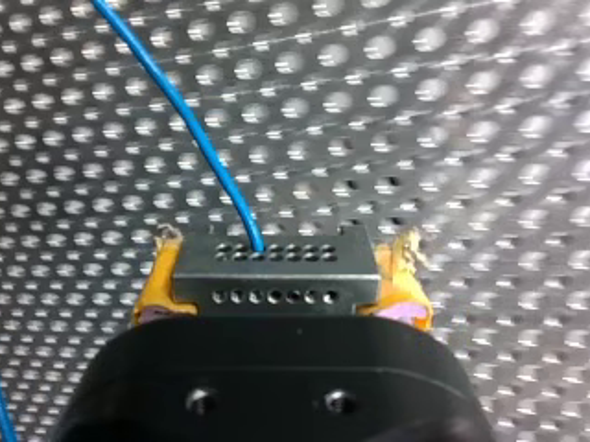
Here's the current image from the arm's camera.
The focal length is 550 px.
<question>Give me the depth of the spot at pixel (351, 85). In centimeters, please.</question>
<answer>I'd estimate 24.5 centimeters.</answer>
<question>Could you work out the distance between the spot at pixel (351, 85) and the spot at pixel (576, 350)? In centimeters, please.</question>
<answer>Straight line: 16.0 centimeters.</answer>
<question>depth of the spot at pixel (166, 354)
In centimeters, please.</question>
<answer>Estimated at 8.0 centimeters.</answer>
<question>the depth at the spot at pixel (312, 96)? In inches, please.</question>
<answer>Around 9.9 inches.</answer>
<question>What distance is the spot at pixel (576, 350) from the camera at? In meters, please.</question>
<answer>About 0.261 meters from the camera.</answer>
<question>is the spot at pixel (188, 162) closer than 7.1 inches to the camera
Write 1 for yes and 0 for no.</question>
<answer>0</answer>
